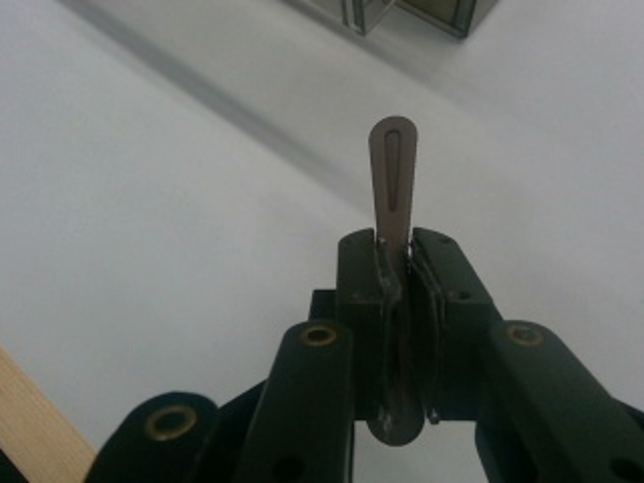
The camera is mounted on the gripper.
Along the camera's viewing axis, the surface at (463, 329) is 7.4 cm out.
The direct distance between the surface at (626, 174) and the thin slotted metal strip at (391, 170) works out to 14.4 cm.
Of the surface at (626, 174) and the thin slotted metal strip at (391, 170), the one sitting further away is the surface at (626, 174).
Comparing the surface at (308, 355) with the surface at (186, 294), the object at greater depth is the surface at (186, 294).
